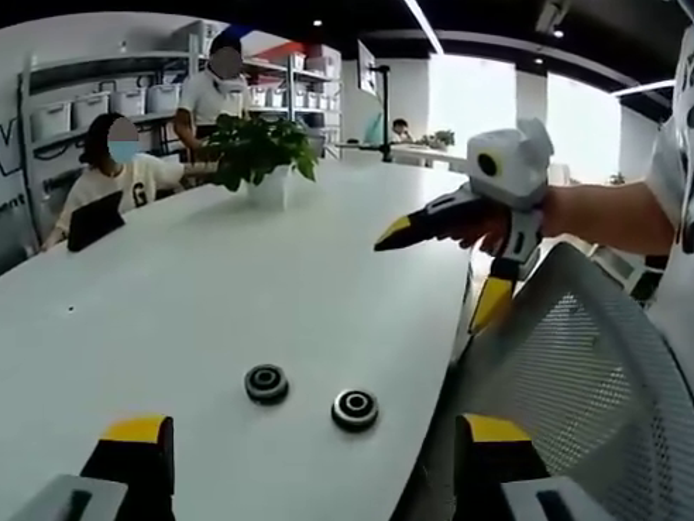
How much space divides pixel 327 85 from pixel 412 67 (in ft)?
6.015

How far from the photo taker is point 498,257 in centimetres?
23.1

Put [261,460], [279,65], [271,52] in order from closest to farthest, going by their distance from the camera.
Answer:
[261,460]
[279,65]
[271,52]

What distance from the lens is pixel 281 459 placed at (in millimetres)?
209

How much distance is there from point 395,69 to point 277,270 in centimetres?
589.4

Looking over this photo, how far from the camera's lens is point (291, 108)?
11.116 ft

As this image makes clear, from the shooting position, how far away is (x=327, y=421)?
0.250 metres

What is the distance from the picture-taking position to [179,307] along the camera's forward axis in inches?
15.96

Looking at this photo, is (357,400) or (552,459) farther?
(357,400)

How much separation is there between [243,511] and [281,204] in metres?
0.843

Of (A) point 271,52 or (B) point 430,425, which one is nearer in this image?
(B) point 430,425

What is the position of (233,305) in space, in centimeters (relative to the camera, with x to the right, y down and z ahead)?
(-16.8, 6.6, 41.6)

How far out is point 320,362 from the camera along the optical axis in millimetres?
321

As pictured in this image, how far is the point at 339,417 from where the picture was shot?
0.239m

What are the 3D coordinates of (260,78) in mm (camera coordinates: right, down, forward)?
(-1106, -2475, 3350)

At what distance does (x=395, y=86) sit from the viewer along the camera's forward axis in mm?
5030

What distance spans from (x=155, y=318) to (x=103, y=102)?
2154mm

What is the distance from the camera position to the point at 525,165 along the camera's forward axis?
0.701 ft

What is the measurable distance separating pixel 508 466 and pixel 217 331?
0.371 meters

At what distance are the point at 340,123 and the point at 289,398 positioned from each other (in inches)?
205.38

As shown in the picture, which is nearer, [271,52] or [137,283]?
[137,283]

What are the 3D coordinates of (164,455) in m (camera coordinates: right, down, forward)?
(-0.059, 0.063, 0.068)

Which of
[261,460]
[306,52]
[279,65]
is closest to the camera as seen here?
[261,460]
